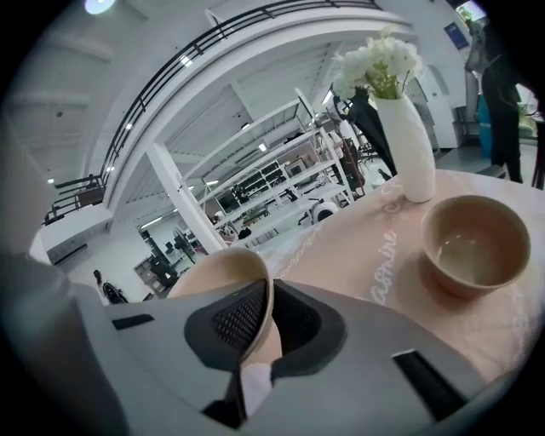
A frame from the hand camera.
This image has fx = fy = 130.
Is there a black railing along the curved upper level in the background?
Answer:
Yes, a black railing runs along the curved upper level.
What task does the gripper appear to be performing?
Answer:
Picking up or moving a bowl
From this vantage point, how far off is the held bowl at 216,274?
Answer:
It's about 0.13 m away.
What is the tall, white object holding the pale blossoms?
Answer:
A vase
